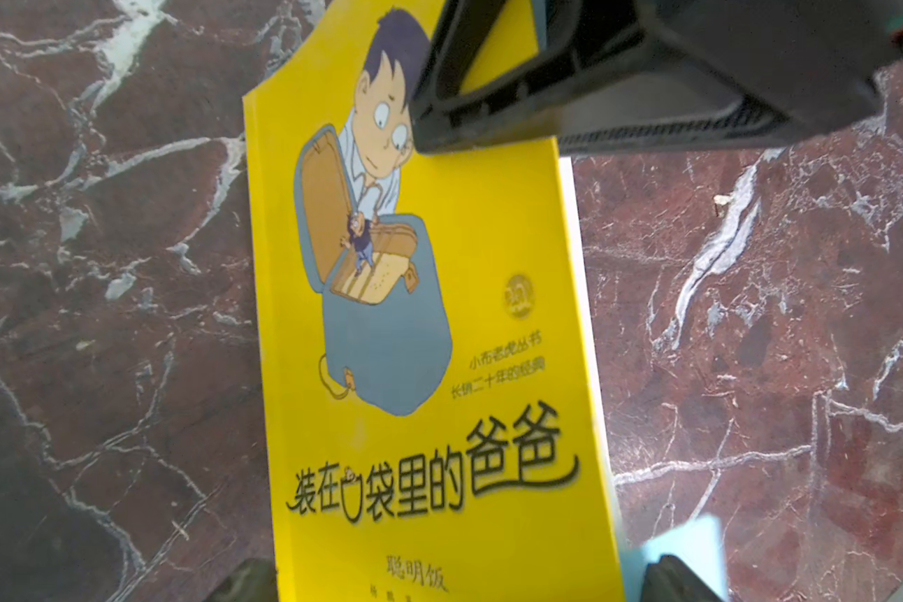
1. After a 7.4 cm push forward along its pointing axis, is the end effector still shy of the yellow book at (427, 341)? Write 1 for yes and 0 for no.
0
